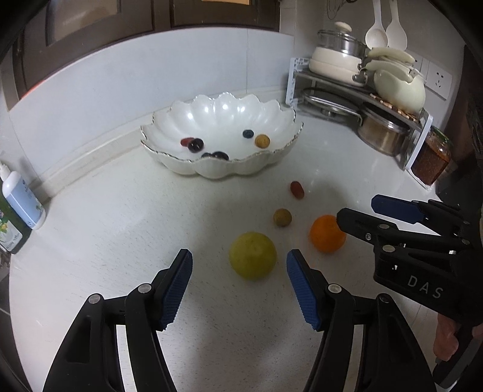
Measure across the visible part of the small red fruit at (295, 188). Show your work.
Real size ≈ 2.9 cm
Endpoints: (292, 181), (301, 199)
Size in the image = sqrt((301 - 292)^2 + (199 - 181)^2) = 20 px
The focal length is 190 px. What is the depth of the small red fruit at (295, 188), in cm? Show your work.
Distance from the camera = focal length * real size / size in the image = 190 * 2.9 / 20 = 27.6 cm
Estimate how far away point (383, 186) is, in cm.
29.1
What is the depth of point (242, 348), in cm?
14.0
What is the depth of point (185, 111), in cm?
36.8
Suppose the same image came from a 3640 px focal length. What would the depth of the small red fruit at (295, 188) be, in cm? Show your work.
Distance from the camera = focal length * real size / size in the image = 3640 * 2.9 / 20 = 527.8 cm
